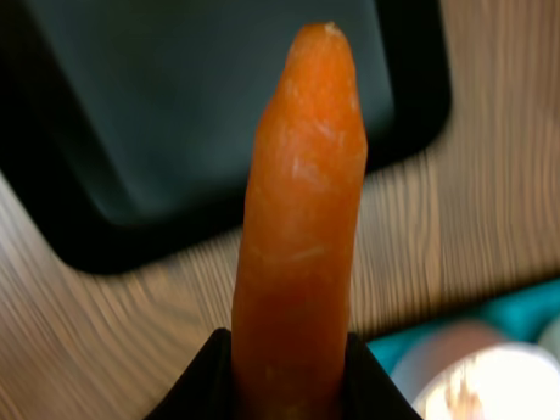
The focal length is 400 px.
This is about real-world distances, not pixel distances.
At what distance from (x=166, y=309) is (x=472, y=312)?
0.21m

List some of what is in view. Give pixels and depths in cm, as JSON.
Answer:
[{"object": "carrot", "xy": [303, 210], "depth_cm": 6.9}, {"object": "black tray", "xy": [200, 100], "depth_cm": 19.4}]

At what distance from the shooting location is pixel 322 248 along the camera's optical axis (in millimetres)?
70

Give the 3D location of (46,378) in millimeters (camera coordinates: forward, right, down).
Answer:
(236, -139, 100)

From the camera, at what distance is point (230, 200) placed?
21.6 centimetres

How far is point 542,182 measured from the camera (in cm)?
25.4

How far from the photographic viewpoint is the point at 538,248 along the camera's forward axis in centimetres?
27.5

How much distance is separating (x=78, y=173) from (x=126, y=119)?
0.119 ft

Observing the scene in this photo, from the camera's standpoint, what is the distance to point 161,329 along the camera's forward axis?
0.787ft

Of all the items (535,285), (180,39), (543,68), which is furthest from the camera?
(535,285)

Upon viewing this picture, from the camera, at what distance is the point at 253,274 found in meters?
0.07

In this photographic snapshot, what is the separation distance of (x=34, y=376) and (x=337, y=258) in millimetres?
242

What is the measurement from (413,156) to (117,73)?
14.3cm

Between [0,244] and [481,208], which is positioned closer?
[0,244]

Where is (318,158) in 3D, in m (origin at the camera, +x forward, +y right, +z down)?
(0.069, 0.007, -0.009)

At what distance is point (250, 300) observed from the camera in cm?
7.3

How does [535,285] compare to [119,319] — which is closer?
[119,319]

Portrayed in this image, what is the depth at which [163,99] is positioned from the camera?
190 mm
